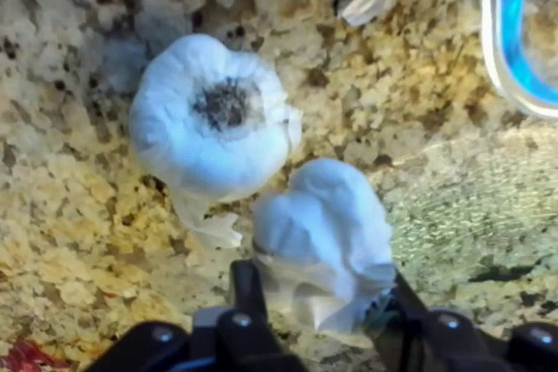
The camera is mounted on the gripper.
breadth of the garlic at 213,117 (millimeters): 56
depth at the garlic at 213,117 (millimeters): 186
